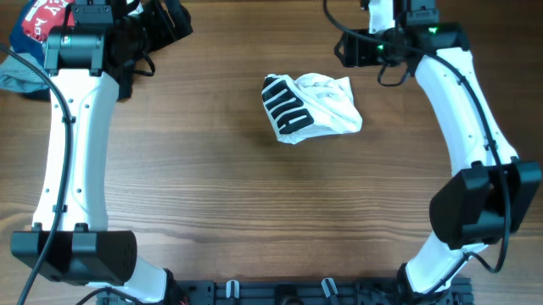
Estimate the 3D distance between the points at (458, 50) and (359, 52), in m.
0.20
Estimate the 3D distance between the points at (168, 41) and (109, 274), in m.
0.35
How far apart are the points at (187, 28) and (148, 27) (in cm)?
6.0
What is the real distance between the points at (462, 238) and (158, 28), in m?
0.52
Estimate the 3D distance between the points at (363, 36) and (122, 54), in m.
0.42
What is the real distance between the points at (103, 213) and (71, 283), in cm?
11.4
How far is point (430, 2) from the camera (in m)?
0.58
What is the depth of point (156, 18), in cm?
59.2
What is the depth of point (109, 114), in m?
0.46
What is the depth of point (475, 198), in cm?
44.3
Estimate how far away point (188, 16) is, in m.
0.67
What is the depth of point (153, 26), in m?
0.59
